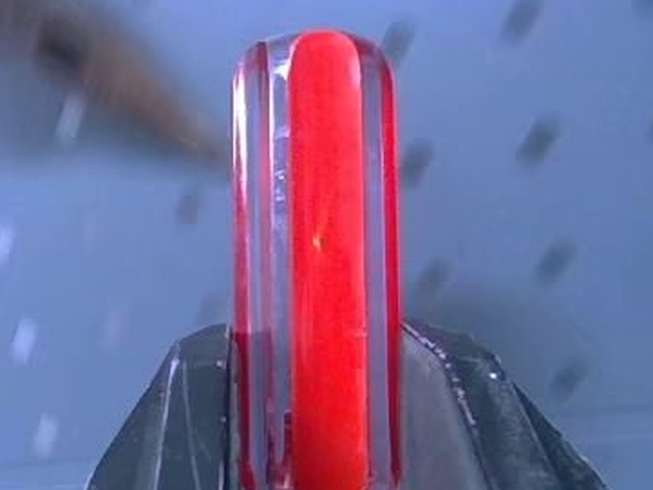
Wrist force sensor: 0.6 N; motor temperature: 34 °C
Is the point at [257, 89] more distant from the camera than 240 millimeters?
Answer:
no
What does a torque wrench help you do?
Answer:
It helps you tighten a bolt or nut to a set torque.
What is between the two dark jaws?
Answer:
A red and clear object with a rounded end, which looks like a screwdriver handle, is between the jaws.
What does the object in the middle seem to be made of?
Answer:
It seems to be made of shiny plastic, partly see-through.
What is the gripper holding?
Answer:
It seems to be holding a red and clear, ridged object like a screwdriver handle.
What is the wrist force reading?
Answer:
0.6 N
